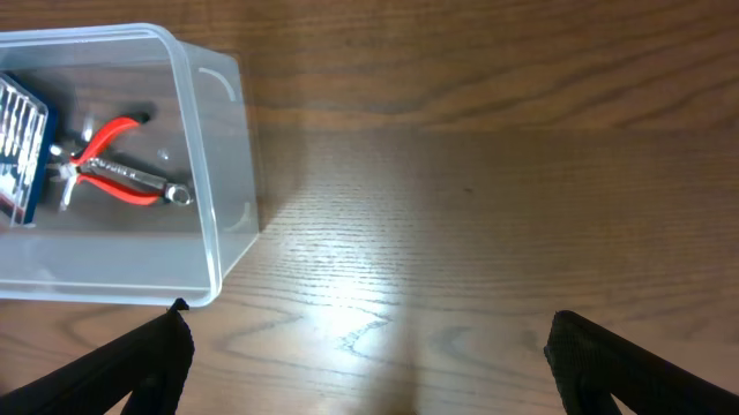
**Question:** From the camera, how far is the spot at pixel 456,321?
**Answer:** 34.7 centimetres.

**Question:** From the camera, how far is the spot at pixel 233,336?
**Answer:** 39.3 centimetres.

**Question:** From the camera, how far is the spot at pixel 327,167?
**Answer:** 32.1 centimetres.

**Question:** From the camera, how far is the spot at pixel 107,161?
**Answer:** 34.9 centimetres.

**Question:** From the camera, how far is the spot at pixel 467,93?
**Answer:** 28.6 centimetres.

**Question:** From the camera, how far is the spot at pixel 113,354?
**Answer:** 7.1 centimetres.

